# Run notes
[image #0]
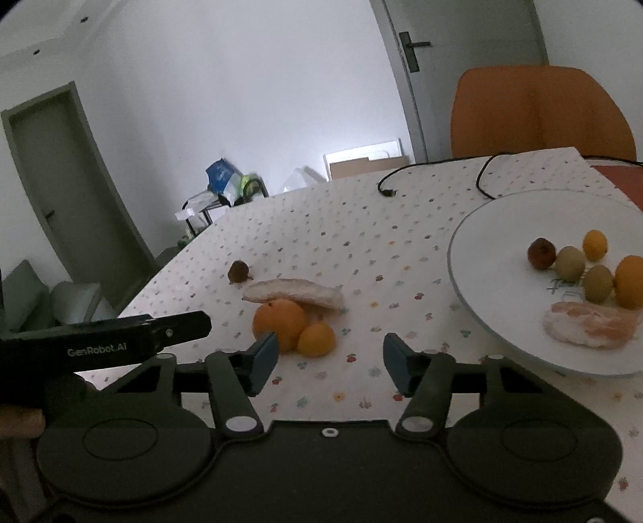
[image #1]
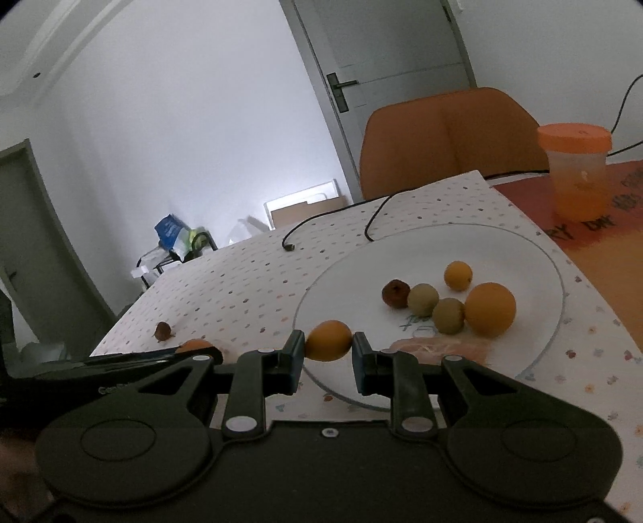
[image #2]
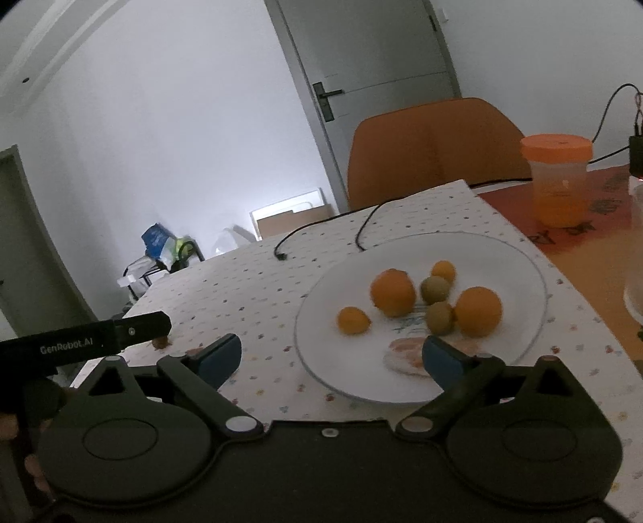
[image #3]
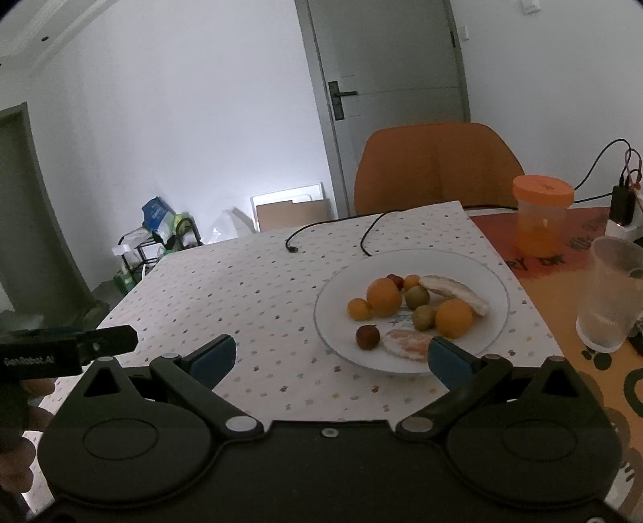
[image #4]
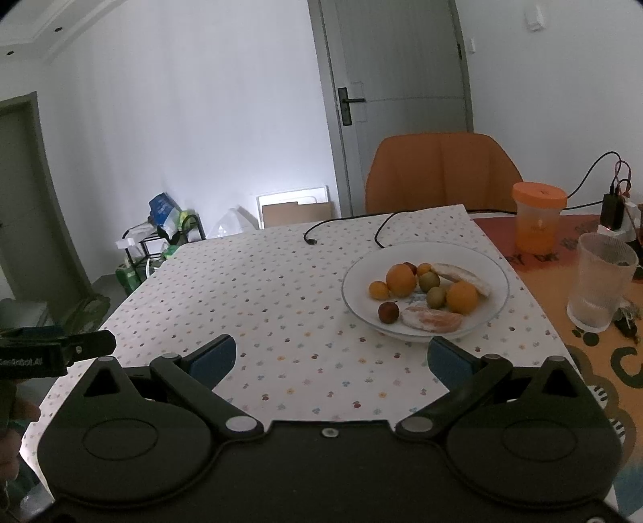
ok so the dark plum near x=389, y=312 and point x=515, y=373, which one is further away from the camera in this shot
the dark plum near x=389, y=312

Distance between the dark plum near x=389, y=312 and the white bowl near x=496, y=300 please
12.4 centimeters

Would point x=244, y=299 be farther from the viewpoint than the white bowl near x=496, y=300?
yep

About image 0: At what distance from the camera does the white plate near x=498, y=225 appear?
22.3 centimeters

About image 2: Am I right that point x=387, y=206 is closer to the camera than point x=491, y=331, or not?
nope

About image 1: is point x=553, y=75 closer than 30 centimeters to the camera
nope

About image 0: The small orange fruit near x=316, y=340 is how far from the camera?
20.1 centimeters

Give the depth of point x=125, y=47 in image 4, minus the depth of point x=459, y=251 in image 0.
114.7 centimeters

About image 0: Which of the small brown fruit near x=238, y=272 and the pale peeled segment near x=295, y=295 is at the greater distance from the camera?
the small brown fruit

